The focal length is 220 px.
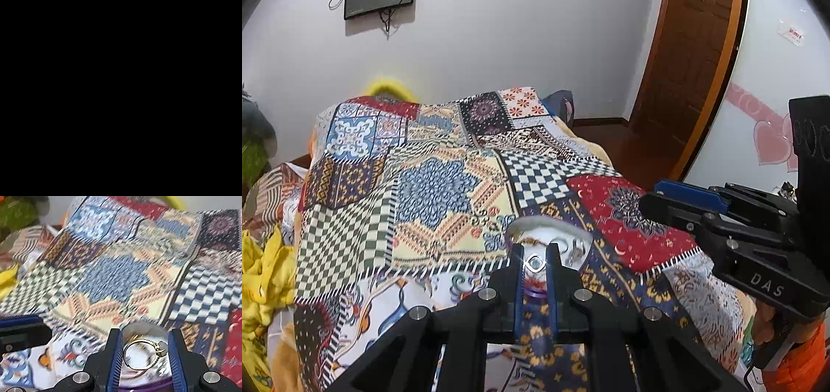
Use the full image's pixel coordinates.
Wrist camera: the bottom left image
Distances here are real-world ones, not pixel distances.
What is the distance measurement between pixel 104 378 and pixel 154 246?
0.451 metres

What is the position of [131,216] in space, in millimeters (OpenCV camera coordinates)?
(30, -232, 631)

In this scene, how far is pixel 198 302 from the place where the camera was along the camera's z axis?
0.322 m

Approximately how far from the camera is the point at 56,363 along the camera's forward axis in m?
0.271

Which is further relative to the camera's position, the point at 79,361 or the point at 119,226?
the point at 119,226

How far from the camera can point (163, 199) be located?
4.293 feet

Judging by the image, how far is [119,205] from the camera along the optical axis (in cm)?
66.5

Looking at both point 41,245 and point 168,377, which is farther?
point 41,245

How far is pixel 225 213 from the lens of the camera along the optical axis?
2.157 ft

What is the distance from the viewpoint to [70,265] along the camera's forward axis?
1.817ft

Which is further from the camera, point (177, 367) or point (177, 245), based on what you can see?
point (177, 245)

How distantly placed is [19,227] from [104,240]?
128.3 cm

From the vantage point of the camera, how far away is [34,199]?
5.247ft

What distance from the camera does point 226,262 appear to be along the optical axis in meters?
0.507

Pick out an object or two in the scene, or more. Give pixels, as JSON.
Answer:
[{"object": "stone", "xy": [163, 348]}]

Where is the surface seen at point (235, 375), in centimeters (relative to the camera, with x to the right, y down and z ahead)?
(12.8, 9.5, 21.2)

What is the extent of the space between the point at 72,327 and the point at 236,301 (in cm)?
25.6

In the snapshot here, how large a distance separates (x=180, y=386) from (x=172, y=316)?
0.800 feet
